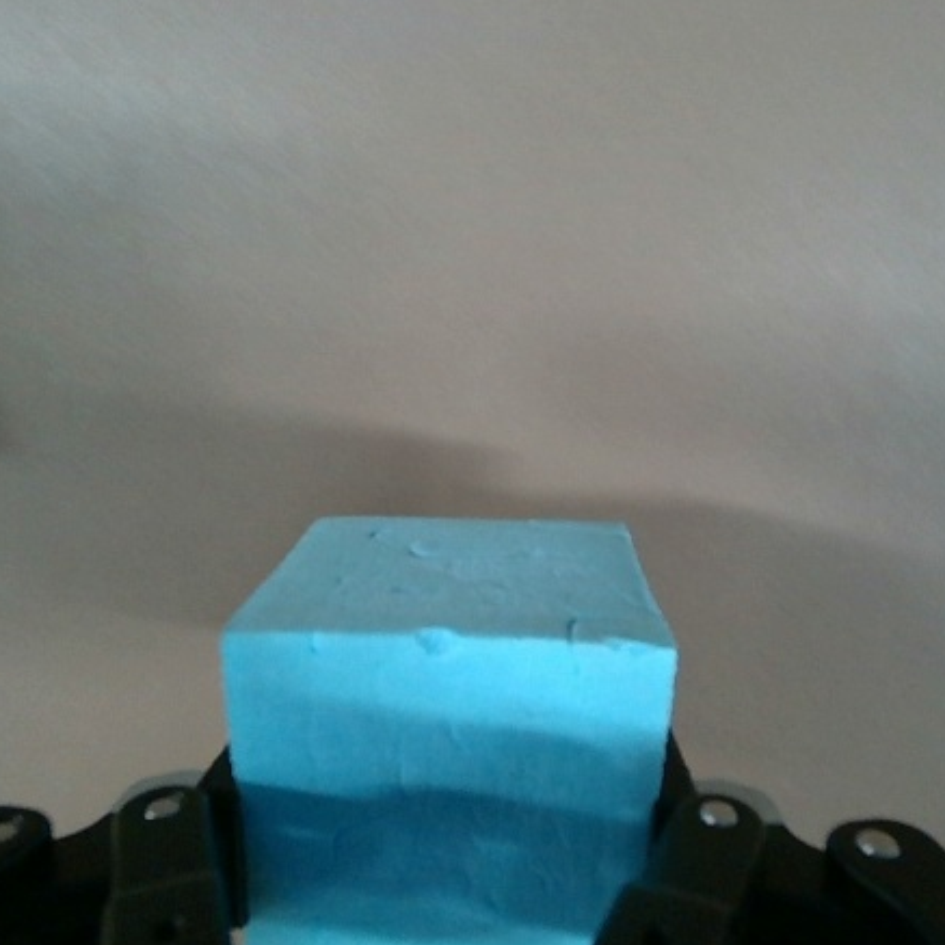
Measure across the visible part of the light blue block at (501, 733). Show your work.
True span ≈ 6.0 cm
Edge pixels: (232, 733), (664, 733)
Apparent span = 664 - 232 = 432 px
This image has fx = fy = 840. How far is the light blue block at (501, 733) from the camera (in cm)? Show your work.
Depth = focal length × true span / apparent span = 840 × 6.0 / 432 = 11.7 cm
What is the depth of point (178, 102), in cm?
21.1
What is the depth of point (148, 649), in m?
0.24
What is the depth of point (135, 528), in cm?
23.7
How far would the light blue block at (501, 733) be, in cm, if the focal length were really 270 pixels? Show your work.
Depth = focal length × true span / apparent span = 270 × 6.0 / 432 = 3.8 cm
